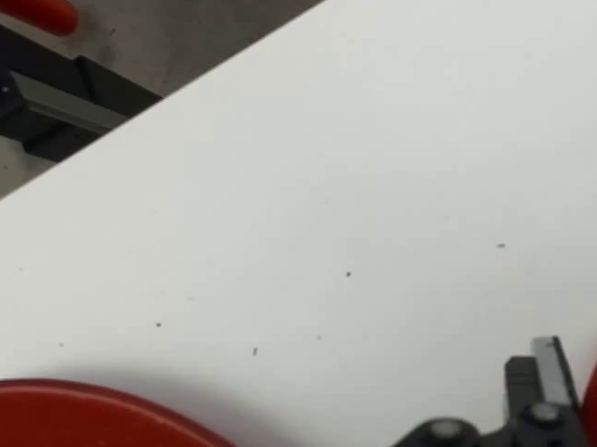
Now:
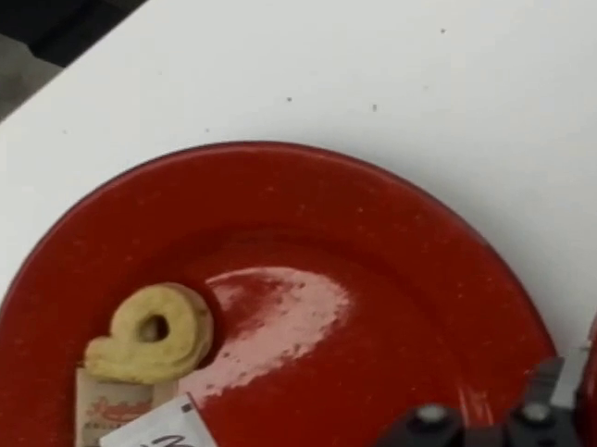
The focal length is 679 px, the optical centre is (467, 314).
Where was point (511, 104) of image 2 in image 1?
[415, 372]
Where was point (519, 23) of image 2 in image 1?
[437, 278]
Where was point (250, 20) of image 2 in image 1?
[126, 227]
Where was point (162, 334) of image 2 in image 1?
out of view
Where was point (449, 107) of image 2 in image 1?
[340, 364]
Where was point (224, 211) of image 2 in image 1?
out of view
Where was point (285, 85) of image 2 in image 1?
[154, 307]
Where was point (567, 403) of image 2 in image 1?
on the gripper
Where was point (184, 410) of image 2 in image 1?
out of view
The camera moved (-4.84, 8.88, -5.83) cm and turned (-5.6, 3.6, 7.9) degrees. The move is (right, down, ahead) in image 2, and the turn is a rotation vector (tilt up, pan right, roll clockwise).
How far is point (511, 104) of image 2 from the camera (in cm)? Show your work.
In image 1: (415, 372)
Lens distortion: small
Corrected for the turn = (415, 372) rotated by (5.6, -3.6, -7.9) degrees = (376, 315)
Shift in y = 315 − 104 = 211 px
Pixels from centre = 315 − 314 = 1 px
Depth = (focal length × move down − pixels from centre × move ahead) / shift = (679 × 8.88 − 1 × (-5.83)) / 211 = (6029.52 − (-5.83)) / 211 = 6035.35 / 211 = 28.6 cm
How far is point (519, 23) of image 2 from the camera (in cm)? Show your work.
In image 1: (437, 278)
Lens distortion: small
Corrected for the turn = (437, 278) rotated by (5.6, -3.6, -7.9) degrees = (384, 218)
Shift in y = 218 − 23 = 195 px
Pixels from centre = 218 − 314 = -96 px
Depth = (focal length × move down − pixels from centre × move ahead) / shift = (679 × 8.88 − (-96) × (-5.83)) / 195 = (6029.52 − 559.68) / 195 = 5469.84 / 195 = 28.1 cm
